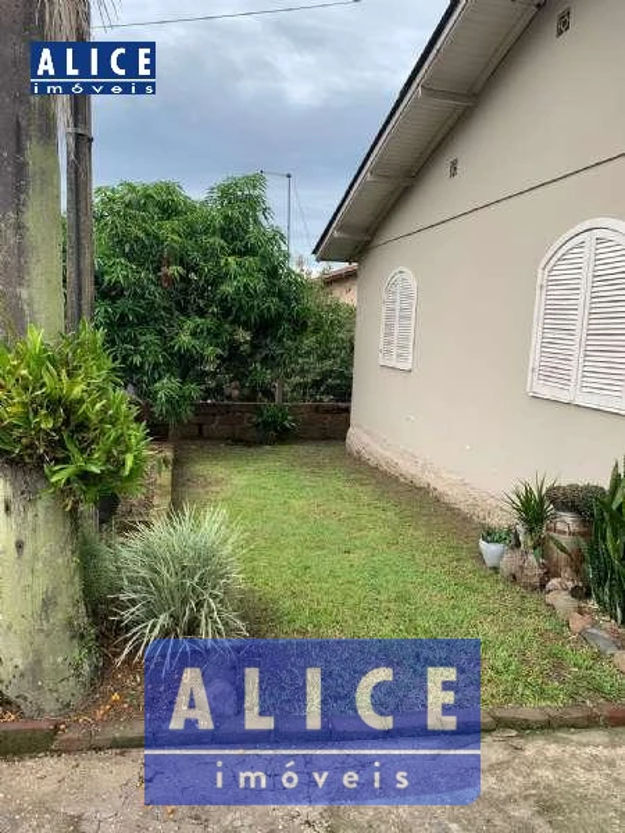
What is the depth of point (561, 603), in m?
4.50
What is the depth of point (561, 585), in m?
4.72
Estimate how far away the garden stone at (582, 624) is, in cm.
419.7
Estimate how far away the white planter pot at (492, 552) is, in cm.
536.3
